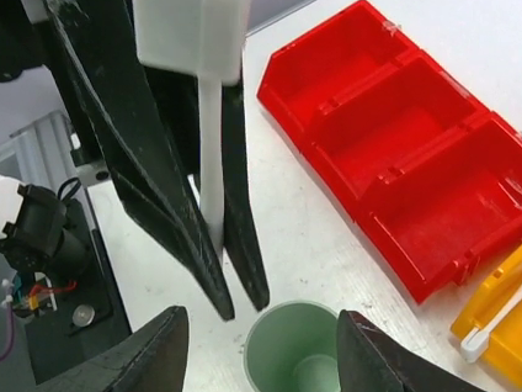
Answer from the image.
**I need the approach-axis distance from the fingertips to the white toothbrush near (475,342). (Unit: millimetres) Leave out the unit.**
146

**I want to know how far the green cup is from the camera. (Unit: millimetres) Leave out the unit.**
452

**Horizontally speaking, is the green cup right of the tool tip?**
Yes

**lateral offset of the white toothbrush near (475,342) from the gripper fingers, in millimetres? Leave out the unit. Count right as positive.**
192

